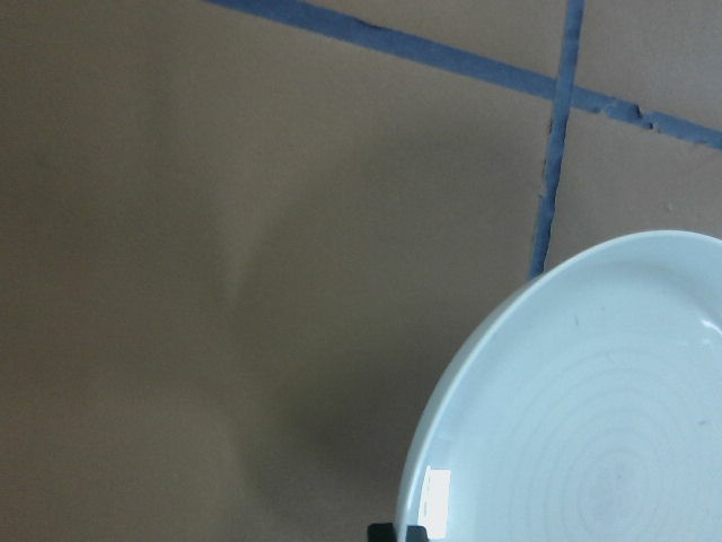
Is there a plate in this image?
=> Yes
